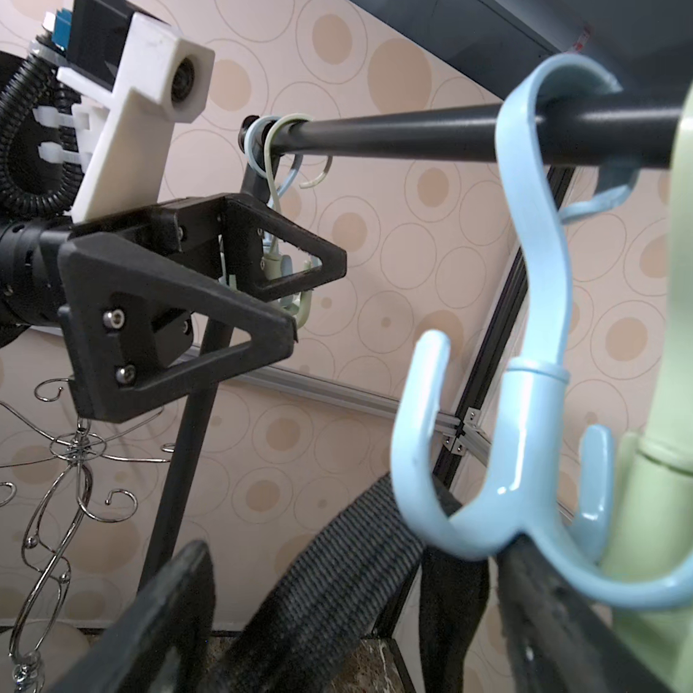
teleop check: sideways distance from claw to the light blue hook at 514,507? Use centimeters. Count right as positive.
3.3
